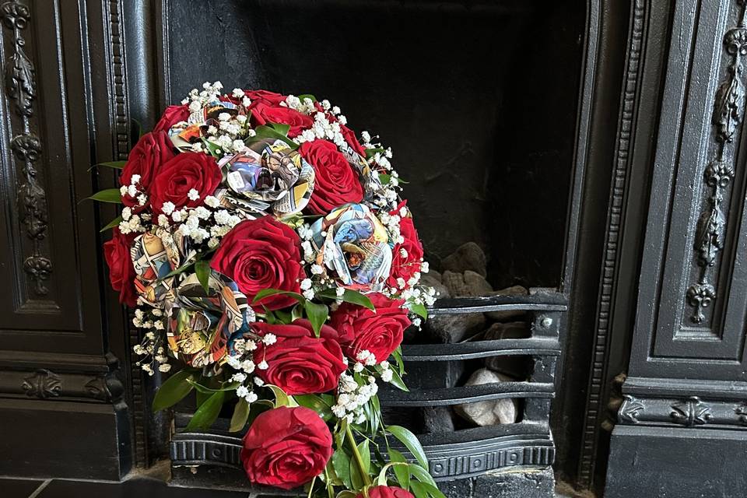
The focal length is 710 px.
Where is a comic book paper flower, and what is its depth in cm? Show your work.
Position in the image: (268, 179)
Edges: (226, 175), (313, 183)
Size in pixels = √((313 - 226)² + (183 - 175)²) = 87 px
Real size ≈ 6.9 cm
Distance from the camera = focal length × real size / size in pixels = 710 × 6.9 / 87 = 56.3 cm
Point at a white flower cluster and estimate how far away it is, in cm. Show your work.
Position in the image: (199, 221)
Edges: (156, 220), (238, 222)
Size in pixels = √((238 - 156)² + (222 - 220)²) = 82 px
Real size ≈ 6.4 cm
Distance from the camera = focal length × real size / size in pixels = 710 × 6.4 / 82 = 55.4 cm
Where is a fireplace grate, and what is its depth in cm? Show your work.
Position in the image: (463, 441)
Edges: (173, 466), (553, 369)
Size in pixels = √((553 - 173)² + (466 - 369)²) = 392 px
Real size ≈ 42.6 cm
Distance from the camera = focal length × real size / size in pixels = 710 × 42.6 / 392 = 77.2 cm
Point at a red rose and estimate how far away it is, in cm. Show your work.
Position in the image: (261, 261)
Edges: (232, 229), (295, 302)
Size in pixels = √((295 - 232)² + (302 - 229)²) = 96 px
Real size ≈ 7.2 cm
Distance from the camera = focal length × real size / size in pixels = 710 × 7.2 / 96 = 53.2 cm
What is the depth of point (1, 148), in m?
0.758
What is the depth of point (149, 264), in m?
0.574
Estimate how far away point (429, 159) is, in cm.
106.5
